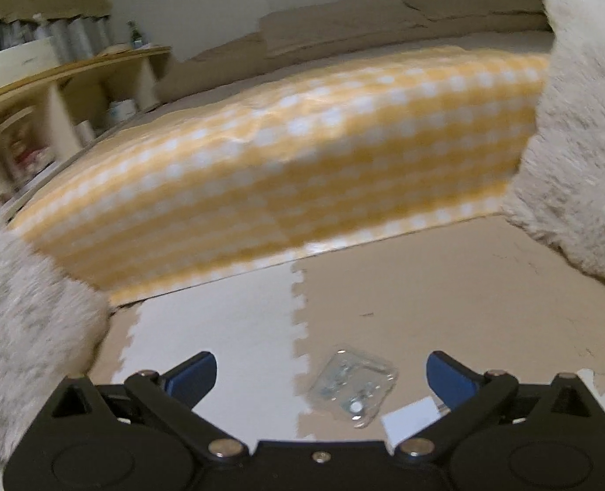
<question>depth from camera for the point at (180, 83)</question>
<answer>About 128.4 cm.</answer>
<question>Tell me which of the point at (207, 26) and the point at (215, 463) is more distant from the lens.</question>
<answer>The point at (207, 26).</answer>
<question>distance from the point at (207, 26) to the point at (595, 273)?</question>
<answer>About 186.6 cm.</answer>
<question>What is the distance between the point at (100, 231) and the point at (215, 463), measured point to point?</question>
<answer>About 47.0 cm.</answer>
<question>Checking: how far is the point at (476, 92) from the point at (180, 83)?</question>
<answer>About 134.8 cm.</answer>
